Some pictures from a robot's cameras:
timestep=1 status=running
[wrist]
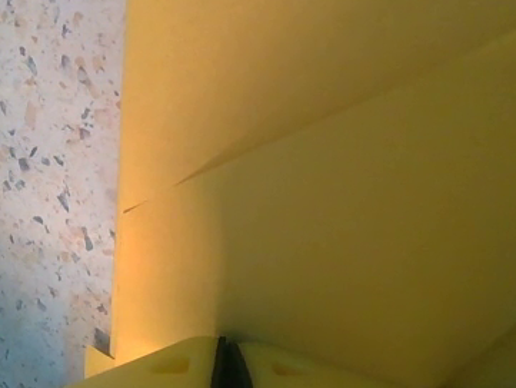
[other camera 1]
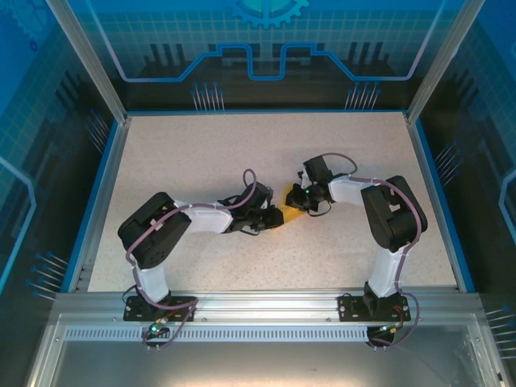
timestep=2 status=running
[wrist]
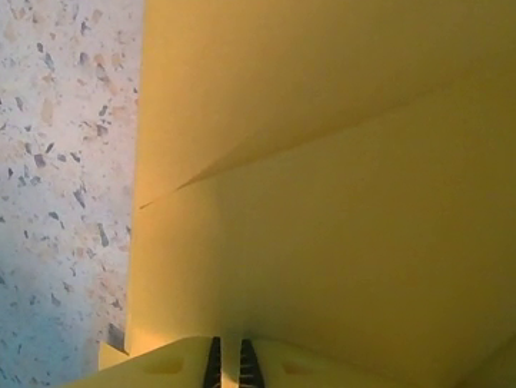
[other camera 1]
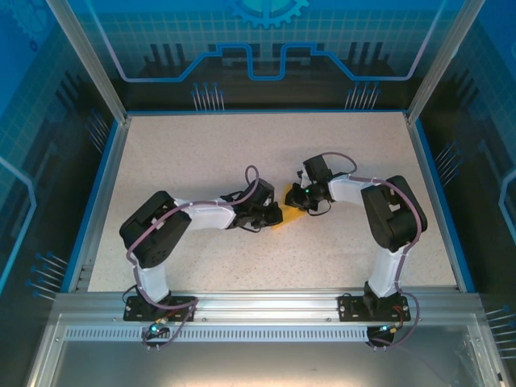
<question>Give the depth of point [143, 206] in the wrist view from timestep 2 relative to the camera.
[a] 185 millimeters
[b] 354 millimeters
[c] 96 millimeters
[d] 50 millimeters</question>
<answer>[c] 96 millimeters</answer>
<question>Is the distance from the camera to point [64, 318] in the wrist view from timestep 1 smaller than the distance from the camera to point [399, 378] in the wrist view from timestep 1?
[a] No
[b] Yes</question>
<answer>[a] No</answer>
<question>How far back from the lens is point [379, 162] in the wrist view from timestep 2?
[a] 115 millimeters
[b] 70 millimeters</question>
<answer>[b] 70 millimeters</answer>
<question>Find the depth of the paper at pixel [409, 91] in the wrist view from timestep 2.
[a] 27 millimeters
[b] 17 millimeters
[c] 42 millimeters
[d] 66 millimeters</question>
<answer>[d] 66 millimeters</answer>
